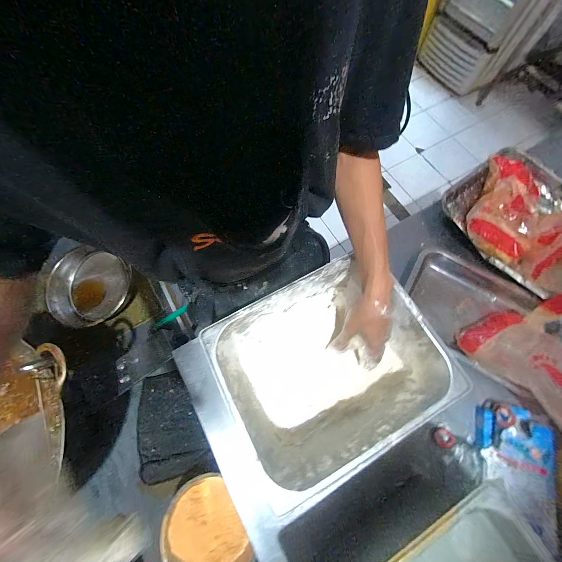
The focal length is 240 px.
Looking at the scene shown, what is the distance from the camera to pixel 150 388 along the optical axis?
2.146 ft

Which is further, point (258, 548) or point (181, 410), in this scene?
point (181, 410)

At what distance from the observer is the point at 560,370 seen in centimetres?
39.5

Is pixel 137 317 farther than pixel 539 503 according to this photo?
Yes

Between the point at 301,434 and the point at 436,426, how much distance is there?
0.257 m

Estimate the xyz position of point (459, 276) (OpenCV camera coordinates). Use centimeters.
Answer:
(38.9, -0.9, 52.2)

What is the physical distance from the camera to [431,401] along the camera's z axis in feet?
1.137

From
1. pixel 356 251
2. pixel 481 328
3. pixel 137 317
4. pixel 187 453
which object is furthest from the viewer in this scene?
pixel 137 317

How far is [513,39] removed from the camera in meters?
1.235

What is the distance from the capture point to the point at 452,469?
41.1cm

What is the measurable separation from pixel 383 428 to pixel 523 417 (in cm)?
30.4

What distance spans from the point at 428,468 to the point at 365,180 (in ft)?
1.617

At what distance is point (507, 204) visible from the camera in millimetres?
512

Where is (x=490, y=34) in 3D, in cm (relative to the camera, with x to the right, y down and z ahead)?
(114.3, -134.2, 130.9)

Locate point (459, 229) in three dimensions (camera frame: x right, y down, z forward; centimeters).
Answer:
(39.1, -11.2, 52.6)

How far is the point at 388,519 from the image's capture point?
1.300 ft

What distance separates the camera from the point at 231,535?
1.728 ft

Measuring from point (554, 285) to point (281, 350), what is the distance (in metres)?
0.544

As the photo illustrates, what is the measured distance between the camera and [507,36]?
1.256 meters

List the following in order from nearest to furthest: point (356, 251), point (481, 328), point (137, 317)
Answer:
1. point (356, 251)
2. point (481, 328)
3. point (137, 317)

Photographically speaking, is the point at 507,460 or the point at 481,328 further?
the point at 481,328

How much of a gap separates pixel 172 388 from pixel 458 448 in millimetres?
654

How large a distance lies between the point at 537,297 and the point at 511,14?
1.716m
